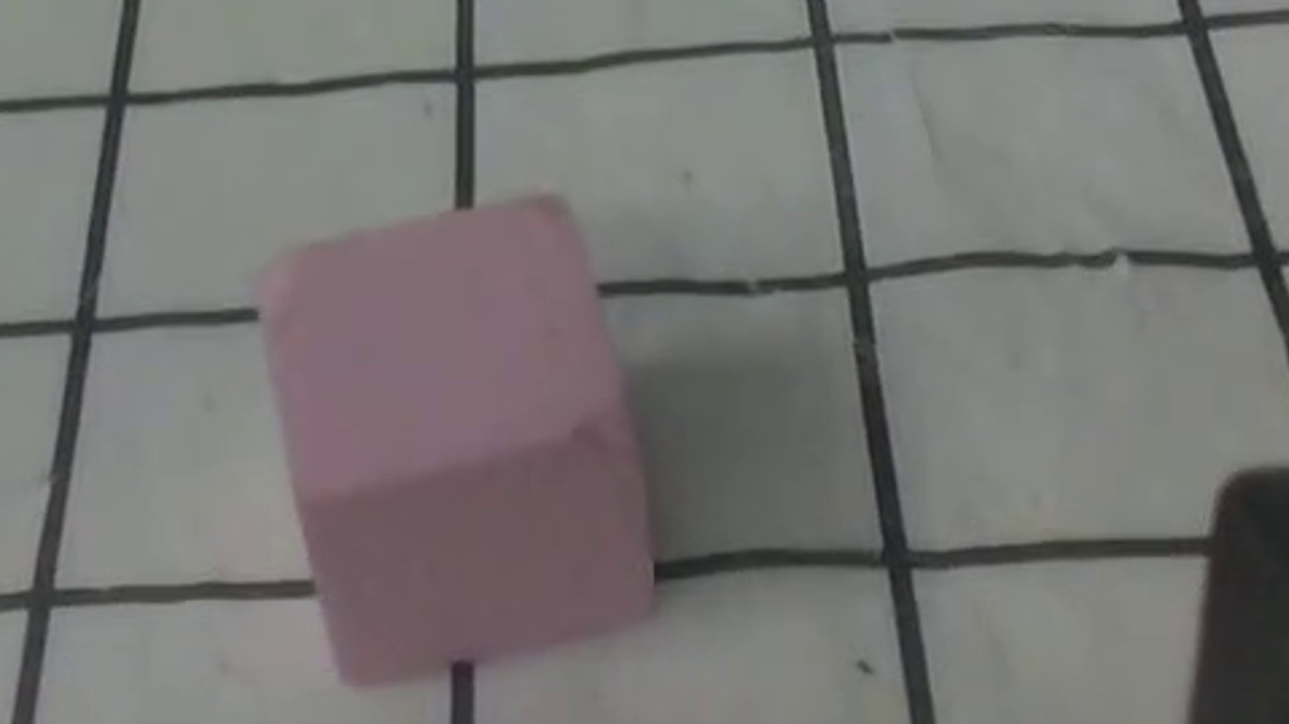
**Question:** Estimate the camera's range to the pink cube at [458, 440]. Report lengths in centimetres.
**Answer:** 24.1 centimetres

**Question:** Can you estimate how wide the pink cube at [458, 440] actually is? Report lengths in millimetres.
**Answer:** 34 millimetres

